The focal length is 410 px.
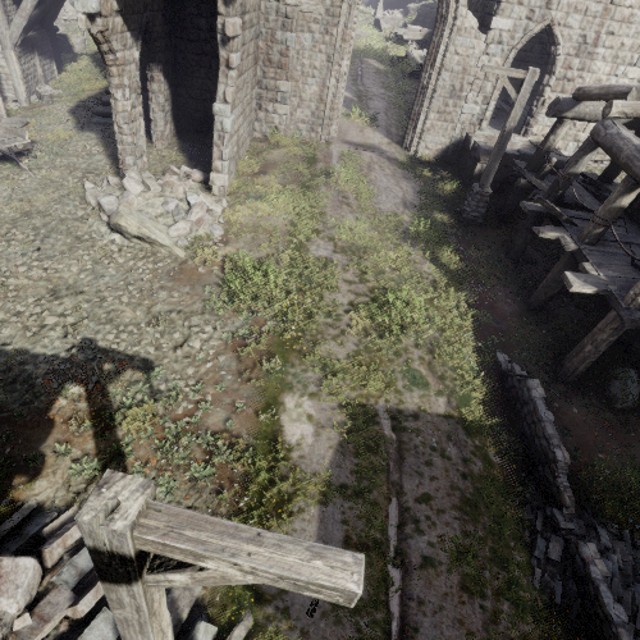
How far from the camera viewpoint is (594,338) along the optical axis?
9.07 metres

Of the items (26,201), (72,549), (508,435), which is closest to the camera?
(72,549)

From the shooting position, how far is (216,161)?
40.4ft

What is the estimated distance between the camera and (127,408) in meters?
7.68

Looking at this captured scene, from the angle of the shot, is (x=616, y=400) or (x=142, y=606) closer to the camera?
(x=142, y=606)

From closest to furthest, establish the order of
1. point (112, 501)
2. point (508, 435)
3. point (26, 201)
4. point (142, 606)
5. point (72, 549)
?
point (112, 501)
point (142, 606)
point (72, 549)
point (508, 435)
point (26, 201)

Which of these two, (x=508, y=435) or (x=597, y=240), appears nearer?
(x=508, y=435)

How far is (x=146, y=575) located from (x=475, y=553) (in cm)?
595

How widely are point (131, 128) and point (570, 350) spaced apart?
14076mm

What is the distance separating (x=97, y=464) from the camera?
275 inches

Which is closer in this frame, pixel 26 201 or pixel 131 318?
pixel 131 318

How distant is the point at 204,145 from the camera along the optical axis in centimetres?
1562

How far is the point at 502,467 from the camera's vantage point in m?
8.18

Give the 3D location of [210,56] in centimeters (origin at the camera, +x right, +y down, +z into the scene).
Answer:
(-425, -1019, 1485)

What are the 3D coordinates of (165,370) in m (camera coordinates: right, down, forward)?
(-3.19, 1.01, 8.37)

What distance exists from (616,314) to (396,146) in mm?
12075

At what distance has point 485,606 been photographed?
649 centimetres

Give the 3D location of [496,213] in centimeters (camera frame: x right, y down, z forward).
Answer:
(641, -398, 1512)

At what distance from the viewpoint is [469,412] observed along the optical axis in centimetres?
886

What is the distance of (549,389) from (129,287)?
1014 cm

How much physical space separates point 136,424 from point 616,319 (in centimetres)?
956

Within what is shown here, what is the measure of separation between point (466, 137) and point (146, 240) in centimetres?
1335

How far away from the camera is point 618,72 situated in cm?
1545
